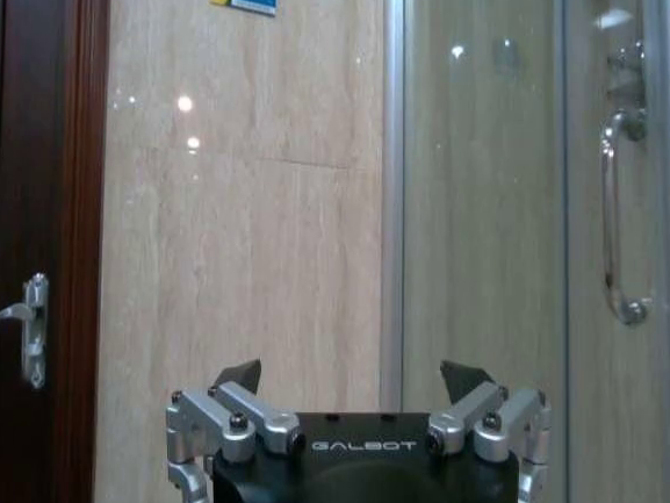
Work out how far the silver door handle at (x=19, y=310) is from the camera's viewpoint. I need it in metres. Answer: 0.643 m
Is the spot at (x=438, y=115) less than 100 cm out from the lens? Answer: yes
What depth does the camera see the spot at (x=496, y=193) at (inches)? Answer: 20.5 in
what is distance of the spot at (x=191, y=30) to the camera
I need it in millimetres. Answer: 667 mm
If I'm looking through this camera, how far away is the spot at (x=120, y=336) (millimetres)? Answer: 621 mm
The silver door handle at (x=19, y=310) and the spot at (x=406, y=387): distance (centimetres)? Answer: 69.4 cm
